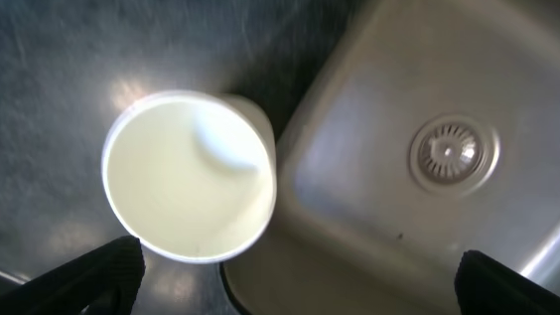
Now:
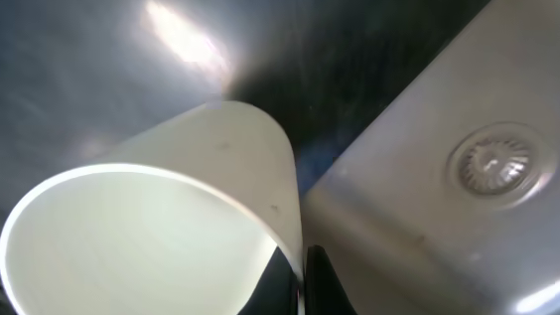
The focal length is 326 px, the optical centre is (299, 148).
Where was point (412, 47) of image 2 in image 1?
[327, 20]
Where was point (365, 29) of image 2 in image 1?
[289, 10]
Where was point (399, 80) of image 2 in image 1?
[324, 49]
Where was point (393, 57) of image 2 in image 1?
[315, 30]
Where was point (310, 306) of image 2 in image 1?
on the gripper
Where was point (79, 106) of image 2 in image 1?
[59, 108]
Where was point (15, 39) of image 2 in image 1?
[1, 55]
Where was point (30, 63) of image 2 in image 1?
[14, 75]
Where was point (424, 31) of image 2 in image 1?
[333, 6]
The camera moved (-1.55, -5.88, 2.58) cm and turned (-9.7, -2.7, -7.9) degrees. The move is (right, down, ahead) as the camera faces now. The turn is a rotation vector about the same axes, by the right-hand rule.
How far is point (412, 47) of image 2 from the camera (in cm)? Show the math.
In image 1: (327, 20)
Lens distortion: small
Without the rotation = (327, 20) rotated by (9.7, 2.7, 7.9) degrees = (369, -43)
Parallax in y = -43 - 47 = -90 px
Pixels from centre = -43 - 148 = -191 px
Depth = (focal length * move down - pixels from centre * move ahead) / parallax = (326 * (-5.88) - (-191) * 2.58) / (-90) = (-1916.88 - (-492.78)) / (-90) = -1424.1 / (-90) = 15.8 cm
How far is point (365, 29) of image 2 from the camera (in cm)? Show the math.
In image 1: (289, 10)
Lens distortion: small
Without the rotation = (289, 10) rotated by (9.7, 2.7, 7.9) degrees = (329, -60)
Parallax in y = -60 - 29 = -89 px
Pixels from centre = -60 - 148 = -208 px
Depth = (focal length * move down - pixels from centre * move ahead) / parallax = (326 * (-5.88) - (-208) * 2.58) / (-89) = (-1916.88 - (-536.64)) / (-89) = -1380.24 / (-89) = 15.5 cm
